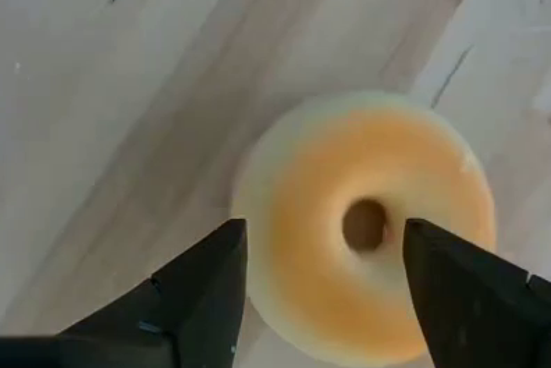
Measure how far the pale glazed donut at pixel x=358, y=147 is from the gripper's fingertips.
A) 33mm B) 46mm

A

